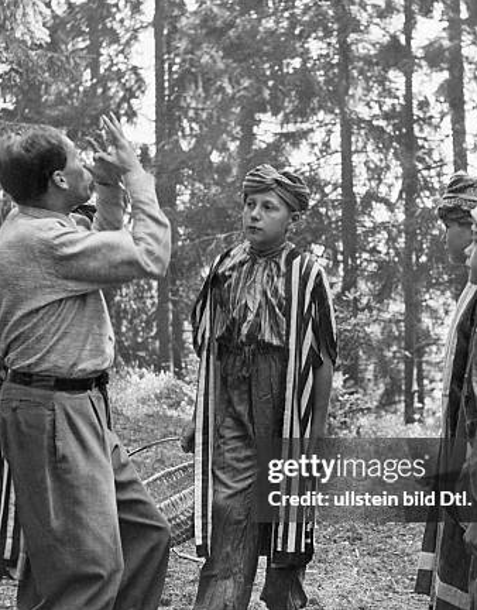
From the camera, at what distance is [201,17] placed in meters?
11.0

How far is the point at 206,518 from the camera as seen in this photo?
12.8ft

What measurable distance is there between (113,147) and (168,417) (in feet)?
18.3

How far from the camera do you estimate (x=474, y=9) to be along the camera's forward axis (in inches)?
401

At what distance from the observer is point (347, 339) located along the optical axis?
956cm

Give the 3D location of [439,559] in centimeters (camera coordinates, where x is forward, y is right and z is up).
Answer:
(356, 71, -90)

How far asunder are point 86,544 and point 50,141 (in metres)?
1.24

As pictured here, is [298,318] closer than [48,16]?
Yes

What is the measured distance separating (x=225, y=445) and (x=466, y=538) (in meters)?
1.33

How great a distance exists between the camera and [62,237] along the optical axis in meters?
3.11

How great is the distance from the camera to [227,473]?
12.9 feet

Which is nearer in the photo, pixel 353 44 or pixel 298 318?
pixel 298 318

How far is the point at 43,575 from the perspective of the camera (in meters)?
3.15

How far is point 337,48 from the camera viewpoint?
34.1 ft

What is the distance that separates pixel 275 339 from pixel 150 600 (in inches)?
42.3

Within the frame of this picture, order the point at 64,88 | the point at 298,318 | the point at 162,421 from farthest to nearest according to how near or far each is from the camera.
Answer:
the point at 64,88, the point at 162,421, the point at 298,318

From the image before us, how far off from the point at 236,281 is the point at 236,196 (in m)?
6.61

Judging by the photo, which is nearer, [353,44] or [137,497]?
[137,497]

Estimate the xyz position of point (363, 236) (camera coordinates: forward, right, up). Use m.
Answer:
(10.53, 1.29, 0.71)

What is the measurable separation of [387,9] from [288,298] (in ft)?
23.7

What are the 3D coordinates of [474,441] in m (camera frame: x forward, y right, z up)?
(2.82, 0.66, -0.38)

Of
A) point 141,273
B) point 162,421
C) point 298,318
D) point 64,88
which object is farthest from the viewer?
point 64,88

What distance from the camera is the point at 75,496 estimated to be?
3.14 meters
